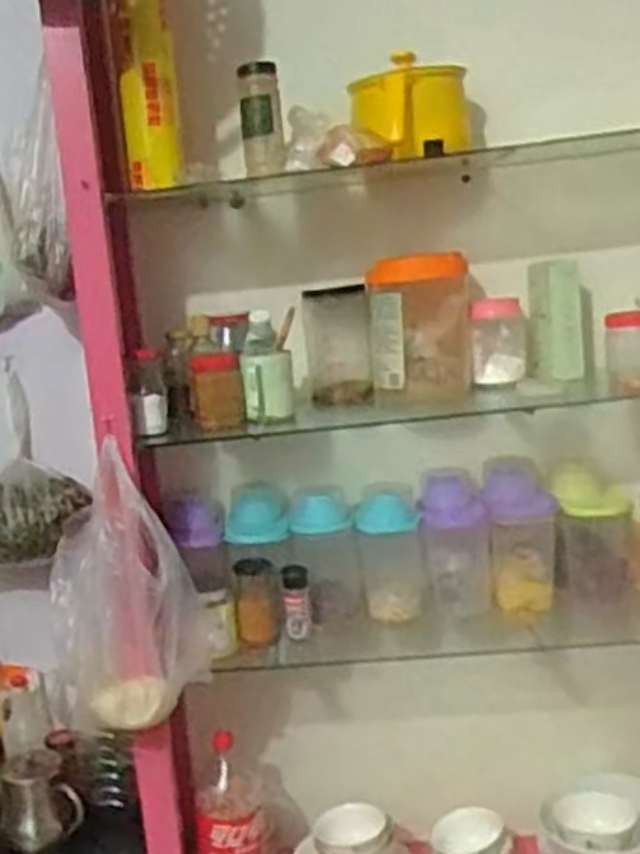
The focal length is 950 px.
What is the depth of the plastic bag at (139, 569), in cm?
130.3
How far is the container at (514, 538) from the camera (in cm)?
145.8
